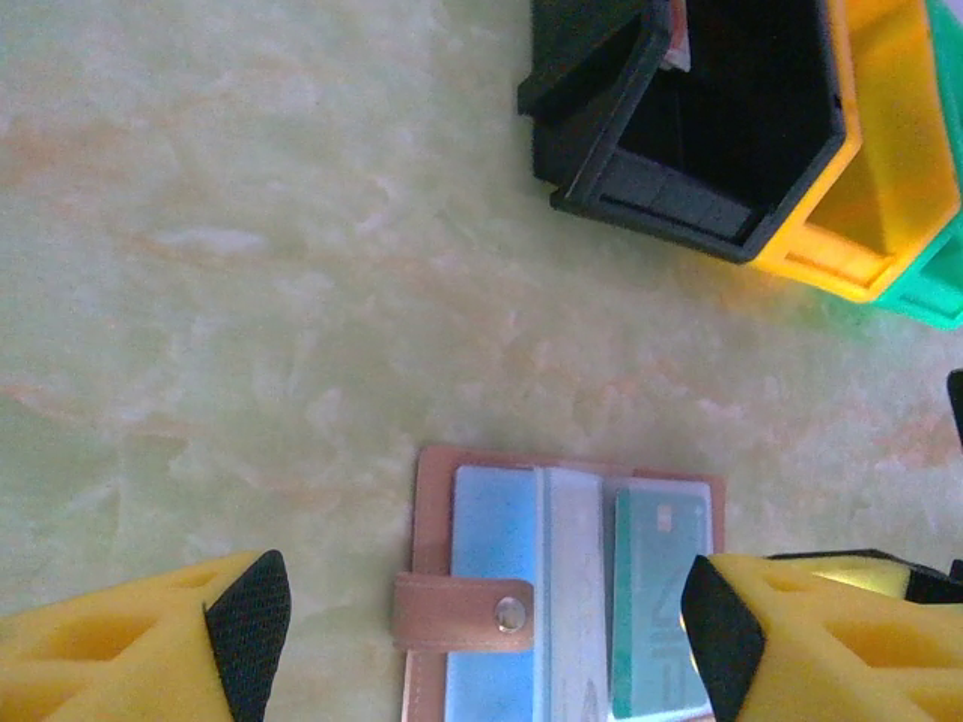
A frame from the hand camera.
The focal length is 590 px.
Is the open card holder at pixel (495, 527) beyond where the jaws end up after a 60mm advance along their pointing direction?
Yes.
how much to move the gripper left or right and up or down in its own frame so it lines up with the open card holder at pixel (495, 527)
Right by 2mm; down by 75mm.
